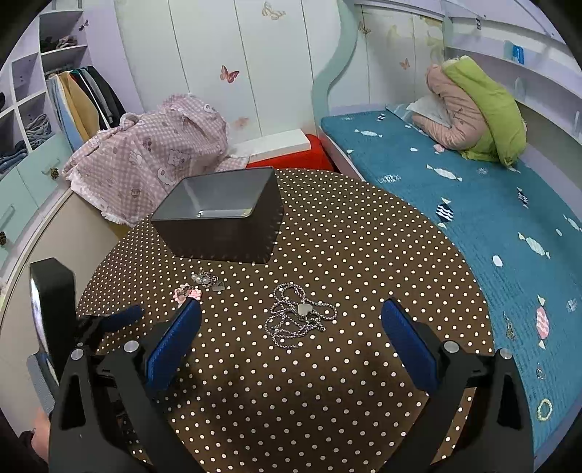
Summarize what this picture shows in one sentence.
Two dark gripper jaws reach over a polka-dotted table holding jewelry and a dark open container, with a bed, pillows and a closet of clothes around it.
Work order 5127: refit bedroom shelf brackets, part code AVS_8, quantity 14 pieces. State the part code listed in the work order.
Part code AVS_8
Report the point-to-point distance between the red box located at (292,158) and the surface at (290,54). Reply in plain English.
Taking depth into account, the red box located at (292,158) and the surface at (290,54) are 71.3 centimeters apart.
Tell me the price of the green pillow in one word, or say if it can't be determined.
Unknown
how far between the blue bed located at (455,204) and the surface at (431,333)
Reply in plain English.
The vector from the blue bed located at (455,204) to the surface at (431,333) has a length of 79.5 centimeters.
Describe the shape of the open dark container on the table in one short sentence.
It is rectangular with an open top.
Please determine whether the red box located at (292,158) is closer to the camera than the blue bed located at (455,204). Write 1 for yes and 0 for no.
0
